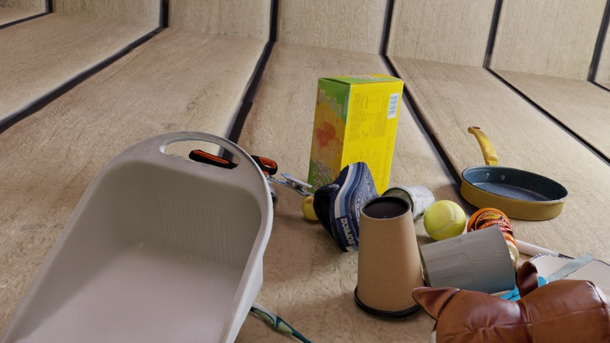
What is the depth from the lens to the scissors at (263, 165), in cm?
112.4
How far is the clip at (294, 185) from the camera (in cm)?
106.1
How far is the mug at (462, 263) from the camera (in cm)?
90.7
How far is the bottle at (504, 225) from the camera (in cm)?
103.1
